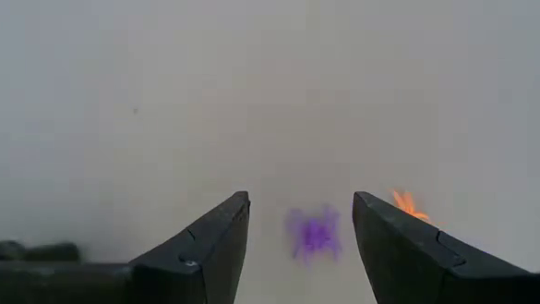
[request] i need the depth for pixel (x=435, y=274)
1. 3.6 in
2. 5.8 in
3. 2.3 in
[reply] 3
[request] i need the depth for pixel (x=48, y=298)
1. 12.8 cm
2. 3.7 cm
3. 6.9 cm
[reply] 2
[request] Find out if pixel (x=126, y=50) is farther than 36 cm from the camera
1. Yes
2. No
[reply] 2
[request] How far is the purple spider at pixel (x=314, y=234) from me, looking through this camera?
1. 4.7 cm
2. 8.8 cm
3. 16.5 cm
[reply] 3
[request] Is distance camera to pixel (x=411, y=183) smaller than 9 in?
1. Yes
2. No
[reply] 1
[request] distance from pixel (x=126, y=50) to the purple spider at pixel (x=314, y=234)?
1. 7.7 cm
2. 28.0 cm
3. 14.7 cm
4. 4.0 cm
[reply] 3
